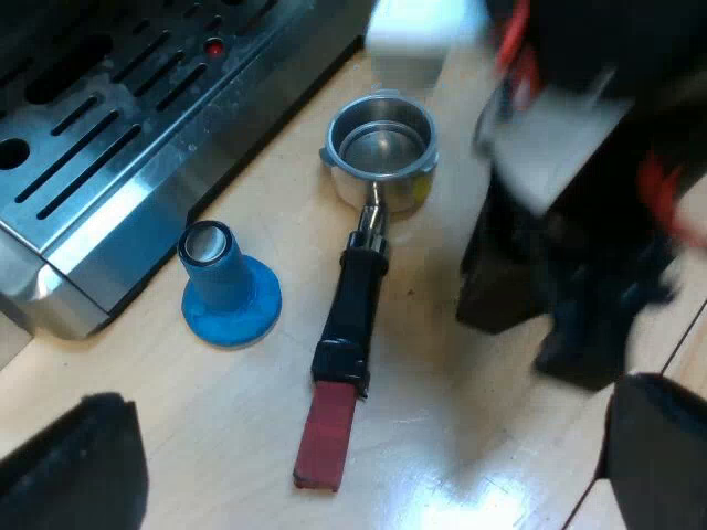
Q: Estimate, in the real 3D scene, the distance from the spot at column 12, row 234 to the spot at column 337, row 228.
A: In the real scene, the spot at column 12, row 234 and the spot at column 337, row 228 are separated by 160 millimetres, point to point.
Q: Estimate depth: the spot at column 580, row 179.
A: The camera is separated from the spot at column 580, row 179 by 201 millimetres.
Q: So how far away from us is the spot at column 340, row 463 in this picture?
A: The depth of the spot at column 340, row 463 is 296 millimetres.
